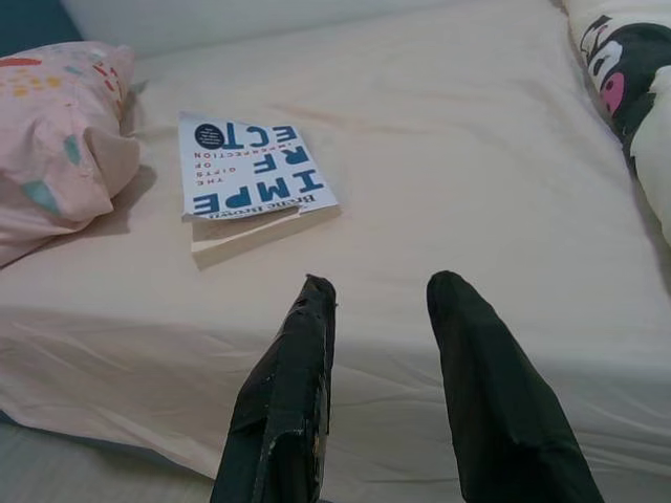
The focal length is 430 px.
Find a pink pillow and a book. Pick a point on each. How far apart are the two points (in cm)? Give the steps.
Pink pillow: pixel (58, 136), depth ≈ 43.9 cm
Book: pixel (252, 173), depth ≈ 46.1 cm
Gap in the image plane ≈ 19.8 cm
Depth gap = 46.1 - 43.9 = 2.2 cm
Straight-line distance = √(gap in the image plane² + depth gap²) = √(19.8² + 2.2²) = 19.9 cm
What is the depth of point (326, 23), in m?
0.98
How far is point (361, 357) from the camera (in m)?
0.30
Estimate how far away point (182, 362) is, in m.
0.37
